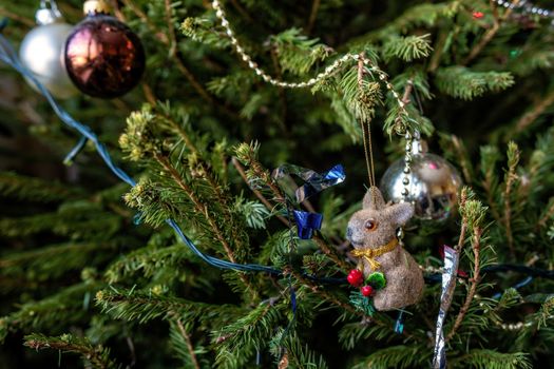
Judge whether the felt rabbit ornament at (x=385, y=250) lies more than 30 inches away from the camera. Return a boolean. False
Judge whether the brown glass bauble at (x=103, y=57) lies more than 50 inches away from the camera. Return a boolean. False
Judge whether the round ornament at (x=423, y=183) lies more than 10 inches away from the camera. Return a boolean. True
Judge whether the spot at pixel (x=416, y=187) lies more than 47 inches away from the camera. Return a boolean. False
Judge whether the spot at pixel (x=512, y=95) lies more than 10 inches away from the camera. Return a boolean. True
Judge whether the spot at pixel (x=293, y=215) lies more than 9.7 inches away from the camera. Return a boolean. True
